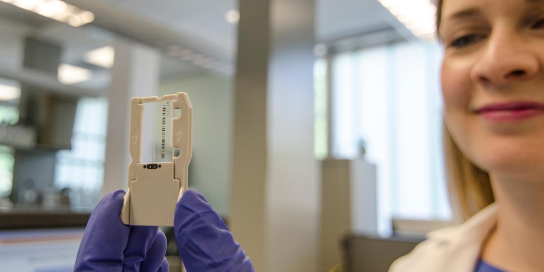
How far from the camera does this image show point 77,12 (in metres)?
2.66

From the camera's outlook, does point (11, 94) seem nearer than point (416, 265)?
No

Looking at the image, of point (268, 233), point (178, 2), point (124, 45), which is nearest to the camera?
point (268, 233)

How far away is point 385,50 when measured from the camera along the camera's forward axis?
16.6 feet

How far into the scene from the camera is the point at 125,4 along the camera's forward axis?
4371 mm

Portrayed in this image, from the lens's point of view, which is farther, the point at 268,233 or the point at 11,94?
the point at 11,94

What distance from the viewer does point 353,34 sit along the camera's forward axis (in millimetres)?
4992

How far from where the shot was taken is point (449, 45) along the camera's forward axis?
2.47 ft

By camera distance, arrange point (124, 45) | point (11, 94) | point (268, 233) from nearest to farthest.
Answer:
1. point (268, 233)
2. point (124, 45)
3. point (11, 94)

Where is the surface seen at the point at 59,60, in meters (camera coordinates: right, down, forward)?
(-2.66, -0.95, 5.14)

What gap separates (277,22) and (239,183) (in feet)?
3.07

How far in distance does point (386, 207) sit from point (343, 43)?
6.89 feet

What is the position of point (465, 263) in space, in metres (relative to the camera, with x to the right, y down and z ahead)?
(0.42, 0.28, 0.89)

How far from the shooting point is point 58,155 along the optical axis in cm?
496

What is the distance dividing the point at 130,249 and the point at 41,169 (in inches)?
187

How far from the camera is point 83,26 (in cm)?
278

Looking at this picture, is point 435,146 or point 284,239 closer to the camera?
point 284,239

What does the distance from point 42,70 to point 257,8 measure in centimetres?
364

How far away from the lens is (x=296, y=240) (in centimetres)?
246

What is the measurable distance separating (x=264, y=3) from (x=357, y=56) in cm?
315

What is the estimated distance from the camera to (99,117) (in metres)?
7.34

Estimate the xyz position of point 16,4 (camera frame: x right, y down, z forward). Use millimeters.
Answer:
(-1753, -902, 2818)

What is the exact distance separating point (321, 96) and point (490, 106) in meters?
4.79
